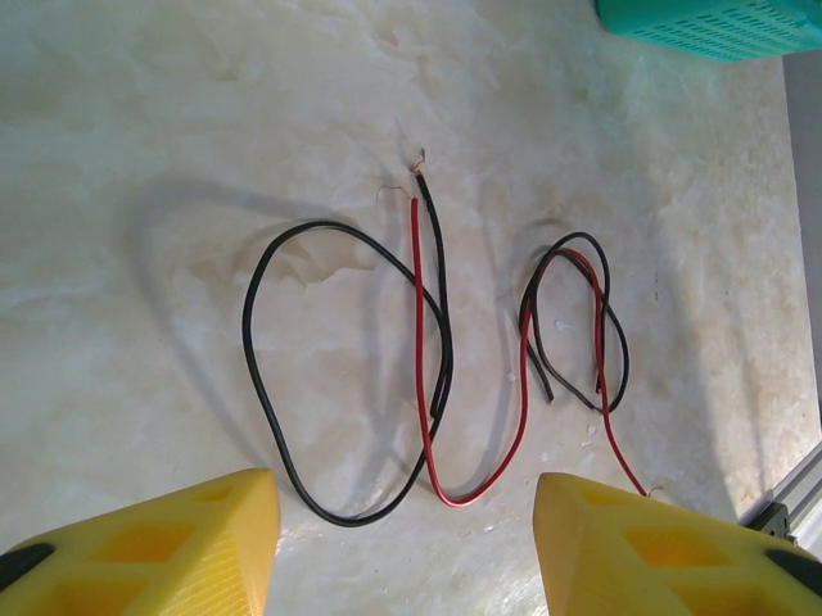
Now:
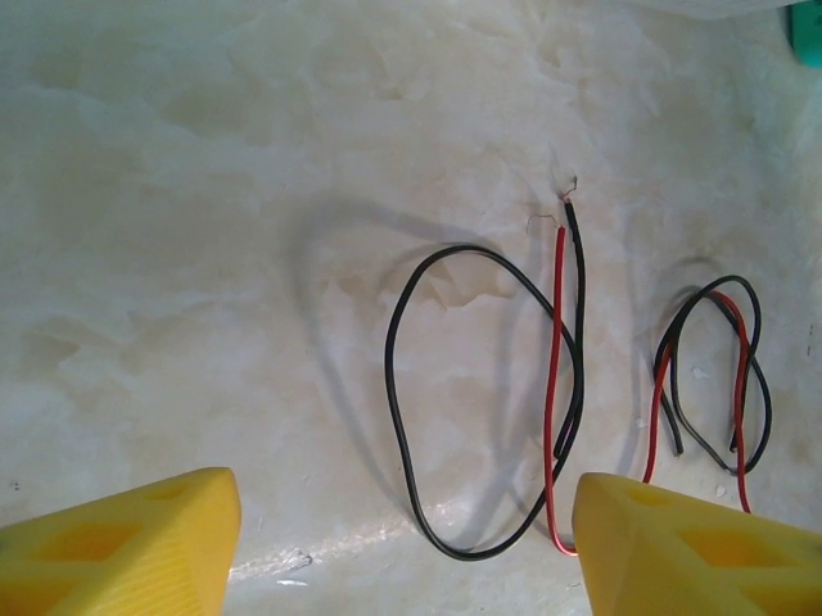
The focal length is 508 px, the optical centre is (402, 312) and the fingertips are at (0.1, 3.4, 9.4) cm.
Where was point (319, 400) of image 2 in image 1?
[180, 389]
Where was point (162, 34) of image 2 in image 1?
out of view
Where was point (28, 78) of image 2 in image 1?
out of view
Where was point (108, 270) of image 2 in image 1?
out of view
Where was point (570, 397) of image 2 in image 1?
[440, 359]
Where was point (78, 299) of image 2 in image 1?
out of view
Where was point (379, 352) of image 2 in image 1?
[237, 333]
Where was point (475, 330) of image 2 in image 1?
[338, 303]
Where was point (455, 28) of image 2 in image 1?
[286, 8]
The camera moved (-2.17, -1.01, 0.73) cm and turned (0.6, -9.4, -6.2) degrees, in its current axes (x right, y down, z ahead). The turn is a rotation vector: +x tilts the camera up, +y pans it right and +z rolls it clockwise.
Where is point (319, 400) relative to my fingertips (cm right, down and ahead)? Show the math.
Match in image 1: (180, 389)
Lens distortion: small
With the camera's turn undone = (180, 389) rotated by (-0.6, 9.4, 6.2) degrees = (266, 371)
Disparity in x = 266 - 319 = -53 px
Pixels from centre = 266 - 402 = -136 px
Depth = (focal length * move right - pixels from centre * move ahead) / disparity = (508 * (-2.17) - (-136) * 0.73) / (-53) = (-1102.36 - (-99.28)) / (-53) = -1003.08 / (-53) = 18.9 cm
Right of the camera = (x - centre x) * depth / focal length = (319 - 402) * 18.9 / 508 = -3.1 cm
Down from the camera = (y - centre y) * depth / focal length = (400 - 312) * 18.9 / 508 = 3.3 cm
Offset = (right, down, depth) - fingertips = (-3.1, 3.3, 18.9) - (0.1, 3.4, 9.4) = (-3.2, -0.1, 9.5) cm
Is that point where the fingertips would close? no
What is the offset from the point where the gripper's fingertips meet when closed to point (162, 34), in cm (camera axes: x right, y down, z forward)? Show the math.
Match in image 1: out of view, so can't triangulate
Depth ~ 16.0 cm
Right of the camera ~ -7.7 cm
Down from the camera ~ -8.9 cm
Offset = (right, down, depth) - fingertips = (-7.7, -8.9, 16.0) - (0.1, 3.4, 9.4) = (-7.8, -12.3, 6.6) cm
Is that point where the fingertips would close? no
